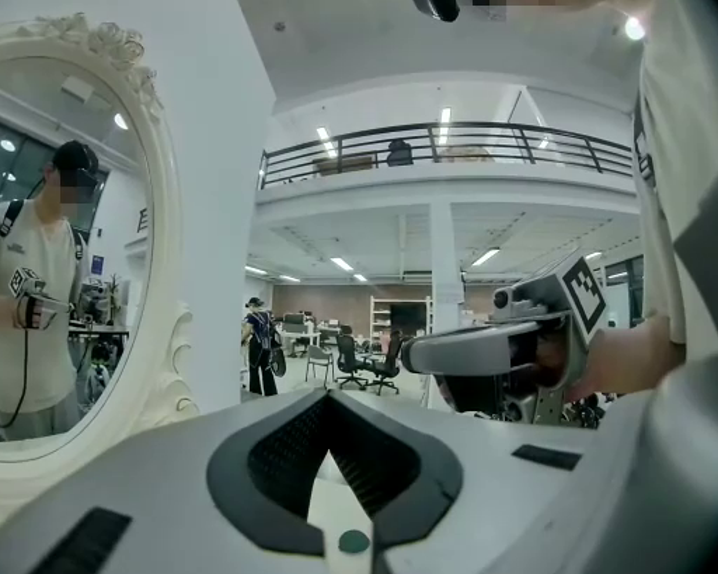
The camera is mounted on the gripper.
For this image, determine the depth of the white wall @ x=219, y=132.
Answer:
Approximately 0.37 m.
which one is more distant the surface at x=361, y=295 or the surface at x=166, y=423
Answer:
That would be the surface at x=361, y=295.
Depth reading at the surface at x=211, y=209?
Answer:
Roughly 0.39 m from the viewpoint.
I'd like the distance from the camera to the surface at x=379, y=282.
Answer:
I'd say 5.15 m.
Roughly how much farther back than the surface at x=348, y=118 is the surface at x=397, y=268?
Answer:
Something like 1.79 m.
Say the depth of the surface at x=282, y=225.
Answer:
The camera is 2.89 m from the surface at x=282, y=225.
